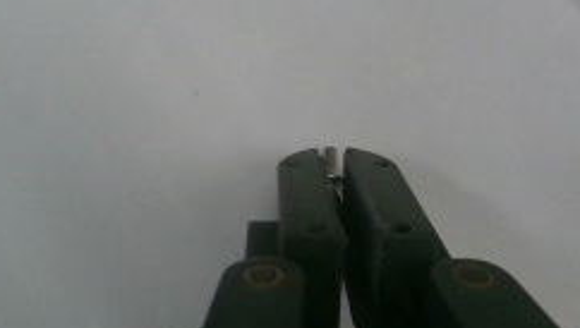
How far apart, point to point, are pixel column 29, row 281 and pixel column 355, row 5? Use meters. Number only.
0.096
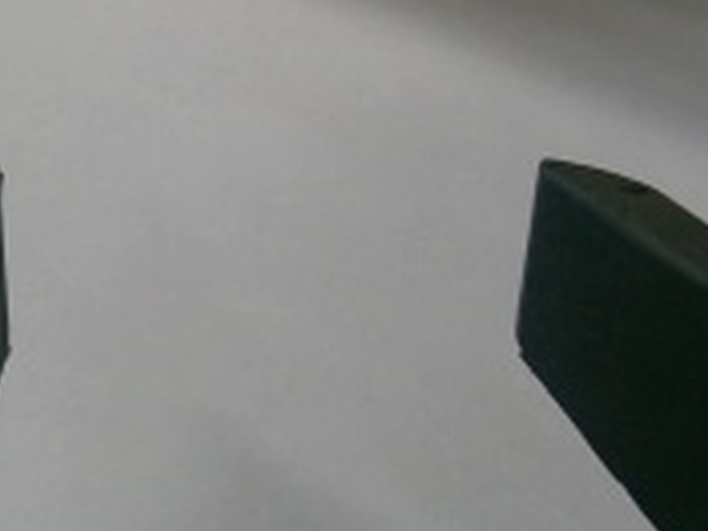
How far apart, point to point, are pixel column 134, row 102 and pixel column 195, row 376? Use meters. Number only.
0.078
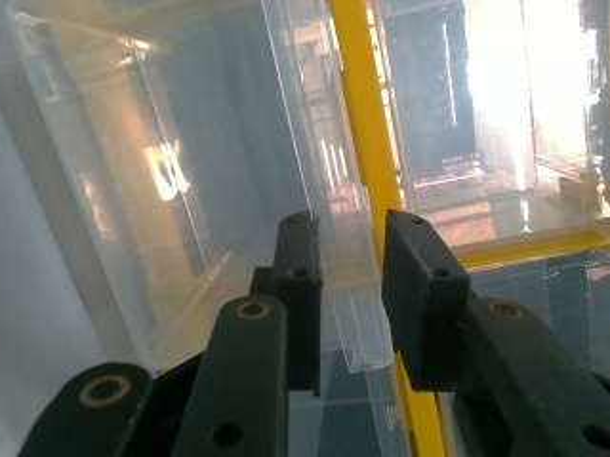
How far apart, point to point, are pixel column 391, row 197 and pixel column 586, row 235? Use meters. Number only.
0.073
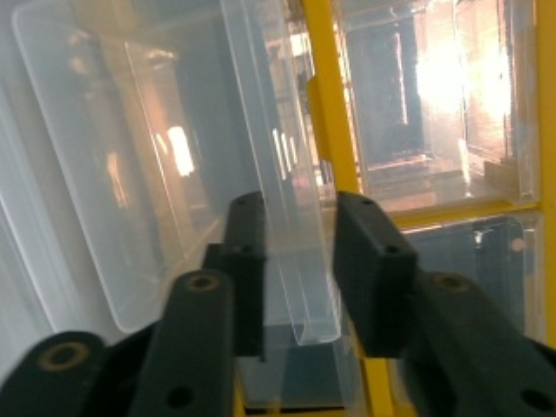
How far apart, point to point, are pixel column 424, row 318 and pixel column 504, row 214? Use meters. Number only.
0.155
